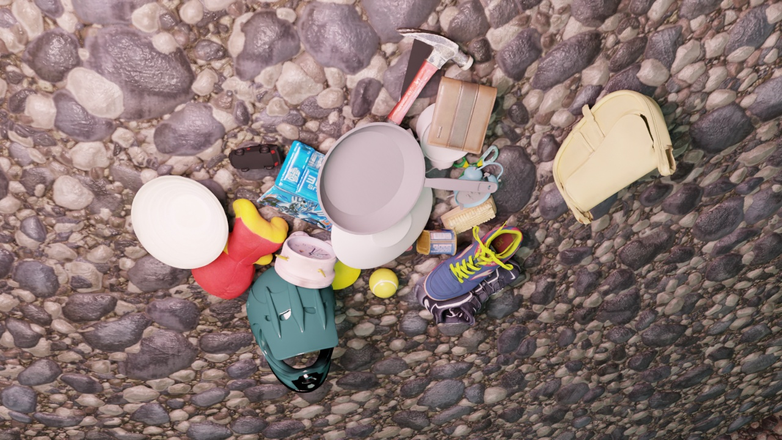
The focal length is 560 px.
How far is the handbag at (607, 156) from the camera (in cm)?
106.7
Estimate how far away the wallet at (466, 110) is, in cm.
95.9
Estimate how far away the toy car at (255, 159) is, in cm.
98.9
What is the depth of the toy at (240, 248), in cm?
109.1
